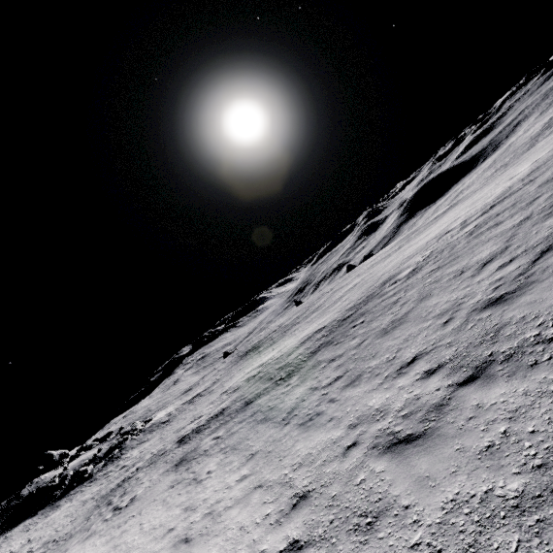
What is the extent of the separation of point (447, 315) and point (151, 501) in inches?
496

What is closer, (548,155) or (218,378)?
(548,155)

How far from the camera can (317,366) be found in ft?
44.6

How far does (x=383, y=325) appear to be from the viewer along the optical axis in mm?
11824

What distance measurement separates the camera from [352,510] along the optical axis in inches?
194

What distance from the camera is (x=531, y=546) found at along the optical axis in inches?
119

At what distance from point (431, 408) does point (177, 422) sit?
2956 centimetres

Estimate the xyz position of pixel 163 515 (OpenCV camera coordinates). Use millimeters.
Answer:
(-3544, 7454, 9796)

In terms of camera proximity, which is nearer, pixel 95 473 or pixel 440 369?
pixel 440 369

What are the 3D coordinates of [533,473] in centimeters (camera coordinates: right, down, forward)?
(278, 214, 354)

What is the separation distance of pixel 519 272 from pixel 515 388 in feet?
13.2

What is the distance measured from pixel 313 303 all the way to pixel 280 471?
1201 inches

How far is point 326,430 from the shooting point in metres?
7.88

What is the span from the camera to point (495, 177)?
24921mm

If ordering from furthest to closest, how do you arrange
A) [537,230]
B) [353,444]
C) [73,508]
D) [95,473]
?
[95,473]
[73,508]
[537,230]
[353,444]

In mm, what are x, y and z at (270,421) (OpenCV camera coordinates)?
(-255, 5322, 11569)

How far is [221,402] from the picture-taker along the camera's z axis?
23.1 meters

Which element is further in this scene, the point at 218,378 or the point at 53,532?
the point at 218,378

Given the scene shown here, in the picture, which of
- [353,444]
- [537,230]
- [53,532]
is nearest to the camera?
[353,444]

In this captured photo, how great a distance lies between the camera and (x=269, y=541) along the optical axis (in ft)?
18.3

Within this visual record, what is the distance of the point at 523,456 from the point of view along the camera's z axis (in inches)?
149

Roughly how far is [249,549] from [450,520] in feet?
12.4

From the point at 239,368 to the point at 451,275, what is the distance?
27.8 meters
